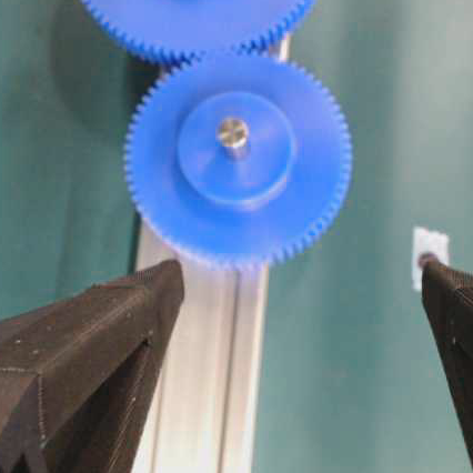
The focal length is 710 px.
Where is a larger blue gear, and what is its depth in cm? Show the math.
Position in the image: (165, 24)
Endpoints: (101, 25), (298, 25)
Apparent span = 298 - 101 = 197 px
Real span ≈ 8.9 cm
Depth = focal length * real span / apparent span = 710 * 8.9 / 197 = 32.1 cm
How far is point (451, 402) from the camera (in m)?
0.336
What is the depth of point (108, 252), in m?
0.347
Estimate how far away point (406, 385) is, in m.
0.338
